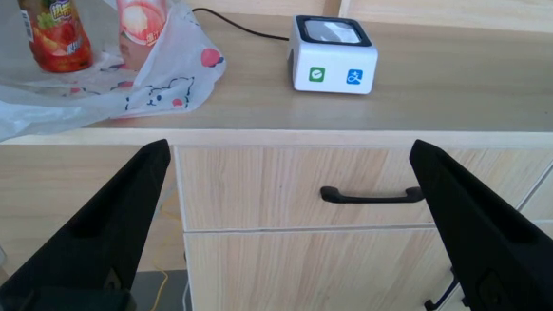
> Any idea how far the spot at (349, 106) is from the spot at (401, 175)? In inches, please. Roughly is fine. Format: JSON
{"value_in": 4}
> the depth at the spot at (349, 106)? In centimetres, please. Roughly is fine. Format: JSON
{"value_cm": 37}
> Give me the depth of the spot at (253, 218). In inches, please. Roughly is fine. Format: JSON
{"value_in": 15}
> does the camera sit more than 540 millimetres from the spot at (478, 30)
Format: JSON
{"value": true}
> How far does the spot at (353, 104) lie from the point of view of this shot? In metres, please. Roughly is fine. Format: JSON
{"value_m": 0.38}
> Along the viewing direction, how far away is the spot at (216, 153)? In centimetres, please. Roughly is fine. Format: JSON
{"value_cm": 32}
